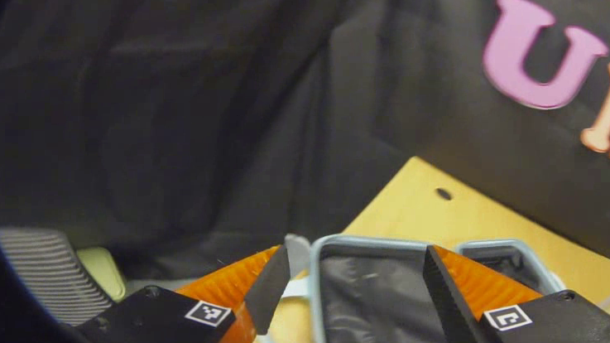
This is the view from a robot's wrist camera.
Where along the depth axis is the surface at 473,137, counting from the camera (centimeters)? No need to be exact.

62

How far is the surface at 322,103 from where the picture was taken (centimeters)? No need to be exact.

80

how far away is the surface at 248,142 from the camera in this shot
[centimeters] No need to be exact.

75

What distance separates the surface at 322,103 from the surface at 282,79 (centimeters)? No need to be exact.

19

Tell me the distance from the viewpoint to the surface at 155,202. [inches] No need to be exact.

23

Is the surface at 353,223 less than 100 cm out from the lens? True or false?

True

